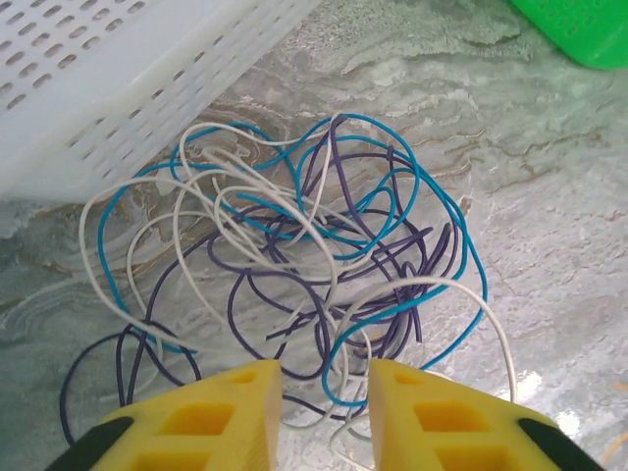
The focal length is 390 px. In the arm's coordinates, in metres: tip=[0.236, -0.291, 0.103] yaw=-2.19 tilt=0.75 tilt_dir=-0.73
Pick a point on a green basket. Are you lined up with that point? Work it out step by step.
Green basket: at (587, 28)
Where the gripper would land if lowered straight down: (303, 369)
Gap right in the picture ≈ 0.149 m
Gap up in the picture ≈ 0.176 m
Picture right, in the arm's axes = (cos(yaw), sin(yaw)) = (cos(-2.19), sin(-2.19)) = (-0.580, -0.814)
Picture up, in the arm's axes = (-sin(yaw), cos(yaw)) = (0.814, -0.580)
Move = gap right × picture right + gap up × picture up = 0.149 × (-0.580, -0.814) + 0.176 × (0.814, -0.580) = (0.057, -0.223) m
Goal = tip + move = (0.236, -0.291) + (0.057, -0.223) = (0.293, -0.514) m
Length of the move = √(0.057² + (-0.223)²) = 0.230 m
Lined up (within 0.02 m)? 0.230 ≥ 0.02, so no
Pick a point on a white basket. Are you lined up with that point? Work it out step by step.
White basket: at (105, 78)
Where the gripper would land if lowered straight down: (303, 369)
Gap right in the picture ≈ -0.053 m
Gap up in the picture ≈ 0.066 m
Picture right, in the arm's axes = (cos(yaw), sin(yaw)) = (cos(-2.19), sin(-2.19)) = (-0.580, -0.814)
Picture up, in the arm's axes = (-sin(yaw), cos(yaw)) = (0.814, -0.580)
Move = gap right × picture right + gap up × picture up = -0.053 × (-0.580, -0.814) + 0.066 × (0.814, -0.580) = (0.084, 0.005) m
Goal = tip + move = (0.236, -0.291) + (0.084, 0.005) = (0.320, -0.286) m
Length of the move = √(0.084² + 0.005²) = 0.084 m
Lined up (within 0.02 m)? 0.084 ≥ 0.02, so no
